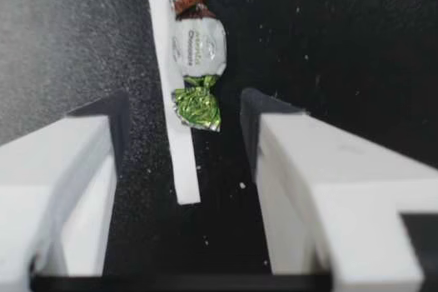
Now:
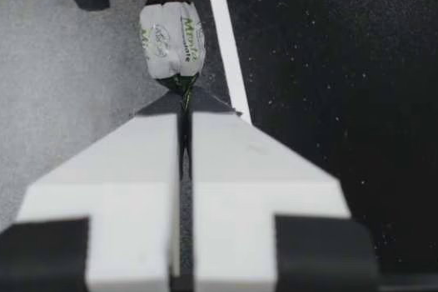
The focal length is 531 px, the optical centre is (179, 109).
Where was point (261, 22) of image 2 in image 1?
out of view
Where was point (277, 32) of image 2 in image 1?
out of view
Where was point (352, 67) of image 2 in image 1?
[336, 2]
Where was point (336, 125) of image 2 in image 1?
[307, 86]
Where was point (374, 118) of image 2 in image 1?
[361, 79]
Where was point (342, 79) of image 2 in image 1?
[320, 20]
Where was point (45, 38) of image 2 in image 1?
out of view
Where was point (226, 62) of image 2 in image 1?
out of view
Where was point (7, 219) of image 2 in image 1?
out of view
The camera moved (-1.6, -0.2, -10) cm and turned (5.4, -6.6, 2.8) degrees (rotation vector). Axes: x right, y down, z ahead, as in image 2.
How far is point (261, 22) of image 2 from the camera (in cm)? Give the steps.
In image 1: out of view, so can't triangulate
Depth ~ 31.1 cm
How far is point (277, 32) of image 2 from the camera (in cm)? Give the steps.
In image 1: out of view, so can't triangulate
Depth ~ 30.9 cm
